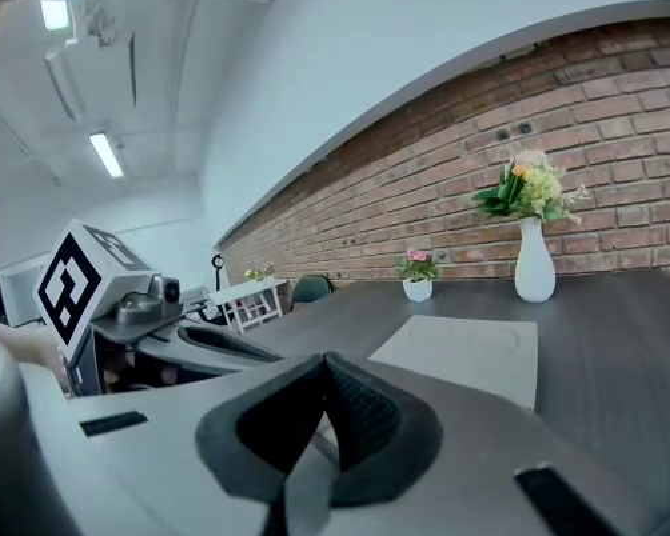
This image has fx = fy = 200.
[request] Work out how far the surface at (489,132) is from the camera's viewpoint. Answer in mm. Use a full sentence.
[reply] The distance between the lens and the surface at (489,132) is 448 mm.
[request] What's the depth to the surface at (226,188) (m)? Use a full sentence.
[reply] Along the camera's viewing axis, the surface at (226,188) is 1.961 m out.
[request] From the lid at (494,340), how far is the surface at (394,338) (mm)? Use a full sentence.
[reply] The estimated distance from the surface at (394,338) to the lid at (494,340) is 173 mm.
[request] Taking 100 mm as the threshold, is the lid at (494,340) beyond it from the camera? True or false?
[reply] true
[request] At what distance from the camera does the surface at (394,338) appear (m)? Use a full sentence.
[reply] The distance from the camera to the surface at (394,338) is 0.367 m.
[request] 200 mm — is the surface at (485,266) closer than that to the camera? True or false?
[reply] false
